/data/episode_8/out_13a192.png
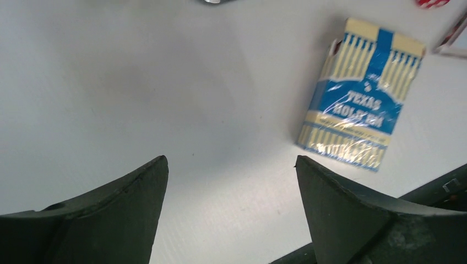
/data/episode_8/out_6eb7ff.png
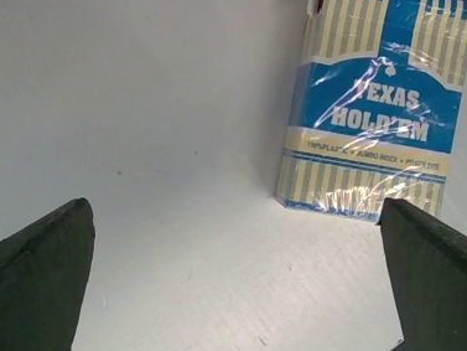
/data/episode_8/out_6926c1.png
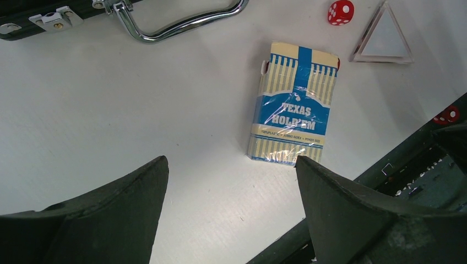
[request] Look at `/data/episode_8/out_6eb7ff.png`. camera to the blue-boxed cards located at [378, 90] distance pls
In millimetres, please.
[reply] around 210 mm
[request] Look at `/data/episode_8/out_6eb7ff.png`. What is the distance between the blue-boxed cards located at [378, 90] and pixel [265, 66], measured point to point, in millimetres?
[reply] around 48 mm
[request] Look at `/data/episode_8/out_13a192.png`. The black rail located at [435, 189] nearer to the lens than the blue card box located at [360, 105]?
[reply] no
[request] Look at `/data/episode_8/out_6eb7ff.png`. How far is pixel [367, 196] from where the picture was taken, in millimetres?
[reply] around 215 mm
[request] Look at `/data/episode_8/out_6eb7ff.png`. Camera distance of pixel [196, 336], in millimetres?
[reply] around 231 mm
